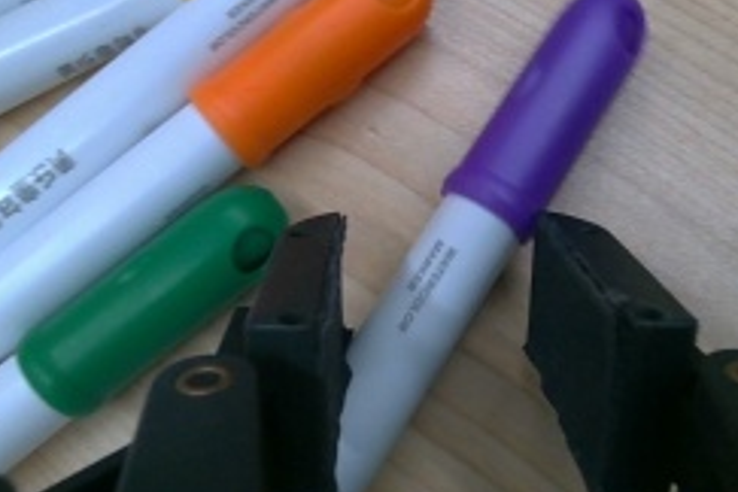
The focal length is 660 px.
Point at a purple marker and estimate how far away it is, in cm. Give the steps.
Pixel: (499, 195)
Edge pixels: (405, 258), (478, 302)
Apparent span = sqrt((478 - 405)**2 + (302 - 258)**2) = 85 px
Actual span ~ 1.4 cm
Depth = focal length * actual span / apparent span = 660 * 1.4 / 85 = 10.9 cm
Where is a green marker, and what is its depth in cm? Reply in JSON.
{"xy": [141, 302], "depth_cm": 10.3}
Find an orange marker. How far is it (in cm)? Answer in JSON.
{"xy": [195, 144], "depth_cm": 11.1}
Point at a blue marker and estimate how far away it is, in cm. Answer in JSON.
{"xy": [195, 37], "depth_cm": 11.6}
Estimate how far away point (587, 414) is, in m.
0.075
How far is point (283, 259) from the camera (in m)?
0.081
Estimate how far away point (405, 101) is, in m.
0.125
